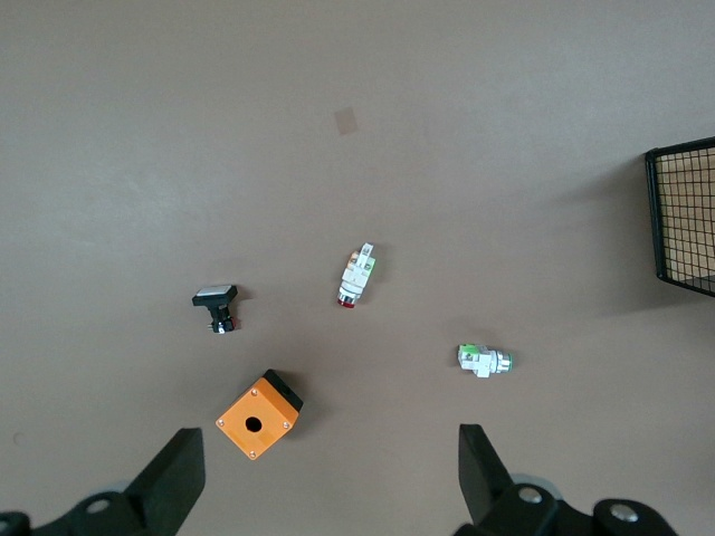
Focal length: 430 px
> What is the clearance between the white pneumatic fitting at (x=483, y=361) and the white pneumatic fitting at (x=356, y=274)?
about 0.142 m
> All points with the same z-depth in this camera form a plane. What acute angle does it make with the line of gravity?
about 78 deg
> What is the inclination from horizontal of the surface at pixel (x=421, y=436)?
about 0 deg
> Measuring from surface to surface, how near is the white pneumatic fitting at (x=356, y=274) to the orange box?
about 0.139 m
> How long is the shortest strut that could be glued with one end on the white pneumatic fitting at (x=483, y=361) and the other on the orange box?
about 0.216 m
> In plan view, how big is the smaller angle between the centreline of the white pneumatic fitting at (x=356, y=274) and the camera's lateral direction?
about 69 deg
